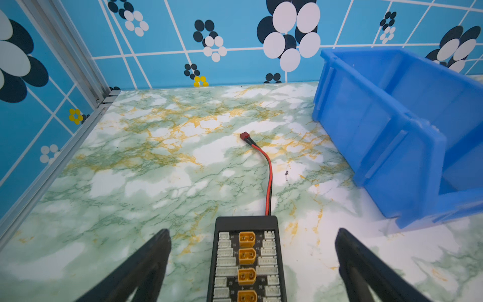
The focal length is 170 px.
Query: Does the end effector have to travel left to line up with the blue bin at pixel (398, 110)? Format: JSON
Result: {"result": false}
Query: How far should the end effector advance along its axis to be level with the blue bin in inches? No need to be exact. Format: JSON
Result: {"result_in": 4}
